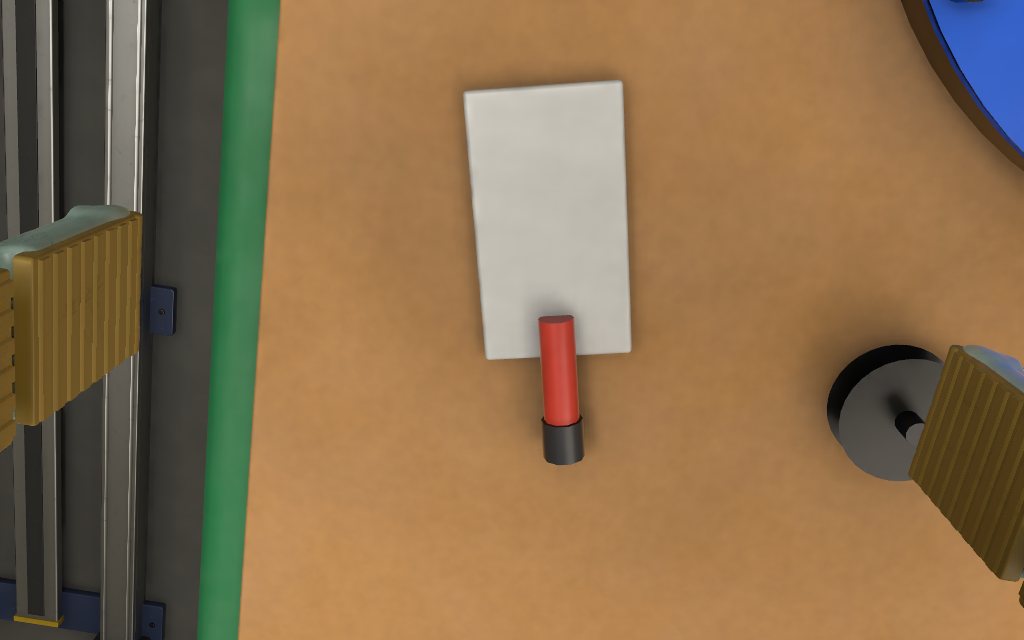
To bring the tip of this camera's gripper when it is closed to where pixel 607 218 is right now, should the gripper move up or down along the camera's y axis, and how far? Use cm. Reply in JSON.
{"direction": "up", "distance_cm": 3.9}

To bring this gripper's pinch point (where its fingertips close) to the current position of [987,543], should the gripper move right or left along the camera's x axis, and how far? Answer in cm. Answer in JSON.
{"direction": "right", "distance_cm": 8.5}

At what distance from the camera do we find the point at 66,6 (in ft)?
3.214

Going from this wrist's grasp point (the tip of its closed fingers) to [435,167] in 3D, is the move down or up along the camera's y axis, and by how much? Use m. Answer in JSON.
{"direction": "up", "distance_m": 0.055}

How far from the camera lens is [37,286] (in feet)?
0.514

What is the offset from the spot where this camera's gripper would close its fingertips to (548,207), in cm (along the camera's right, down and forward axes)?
(0.6, -4.2, 9.1)

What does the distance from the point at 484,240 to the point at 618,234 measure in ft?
0.143

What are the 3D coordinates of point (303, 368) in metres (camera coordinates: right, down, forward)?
(-0.073, 0.017, 0.317)

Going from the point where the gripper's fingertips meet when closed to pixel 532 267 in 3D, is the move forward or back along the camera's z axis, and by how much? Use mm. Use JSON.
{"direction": "forward", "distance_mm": 97}

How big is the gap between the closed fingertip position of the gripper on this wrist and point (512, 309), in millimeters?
103

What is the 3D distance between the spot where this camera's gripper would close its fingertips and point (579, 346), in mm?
107

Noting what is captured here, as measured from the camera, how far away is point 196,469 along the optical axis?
1.149 m

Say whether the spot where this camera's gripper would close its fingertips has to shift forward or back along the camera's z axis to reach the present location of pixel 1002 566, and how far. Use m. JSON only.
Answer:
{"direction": "back", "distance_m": 0.034}

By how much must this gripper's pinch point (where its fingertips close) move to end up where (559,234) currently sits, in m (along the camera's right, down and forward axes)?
(0.010, -0.034, 0.094)

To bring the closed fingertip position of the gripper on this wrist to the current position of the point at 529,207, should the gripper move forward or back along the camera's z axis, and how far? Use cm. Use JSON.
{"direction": "forward", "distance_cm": 9.1}

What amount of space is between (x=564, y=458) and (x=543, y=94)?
12.0cm

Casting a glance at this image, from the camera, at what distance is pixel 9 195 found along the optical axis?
1.020m

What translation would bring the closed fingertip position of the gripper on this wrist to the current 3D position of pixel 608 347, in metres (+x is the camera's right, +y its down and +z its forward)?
(0.027, 0.004, 0.105)

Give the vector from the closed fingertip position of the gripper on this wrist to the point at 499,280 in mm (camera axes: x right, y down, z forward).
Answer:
(-10, -19, 99)

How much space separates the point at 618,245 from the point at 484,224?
0.044m
